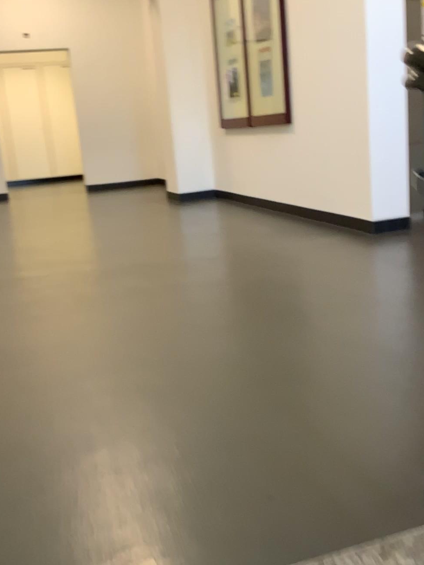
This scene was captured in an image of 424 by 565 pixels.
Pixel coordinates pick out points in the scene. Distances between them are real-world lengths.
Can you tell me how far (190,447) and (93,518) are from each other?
0.39 m

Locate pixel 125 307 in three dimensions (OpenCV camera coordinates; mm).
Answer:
(-426, 124, 3483)

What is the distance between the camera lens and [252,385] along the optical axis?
2.34 m

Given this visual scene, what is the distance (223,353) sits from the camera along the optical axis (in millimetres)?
2711

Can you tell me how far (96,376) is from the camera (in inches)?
101

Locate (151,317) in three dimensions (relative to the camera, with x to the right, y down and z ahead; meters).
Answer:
(-0.28, 0.16, 3.28)

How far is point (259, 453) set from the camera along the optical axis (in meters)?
1.84

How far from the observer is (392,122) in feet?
15.3

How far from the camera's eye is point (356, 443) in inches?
72.6

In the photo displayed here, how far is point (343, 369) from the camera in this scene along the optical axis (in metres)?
2.40

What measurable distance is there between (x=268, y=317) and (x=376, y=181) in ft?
6.72

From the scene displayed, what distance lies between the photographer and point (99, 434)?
6.74 ft

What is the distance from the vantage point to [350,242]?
4575mm

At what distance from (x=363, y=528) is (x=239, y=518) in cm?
27

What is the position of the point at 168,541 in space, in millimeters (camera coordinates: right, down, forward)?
(-92, 546, 1486)
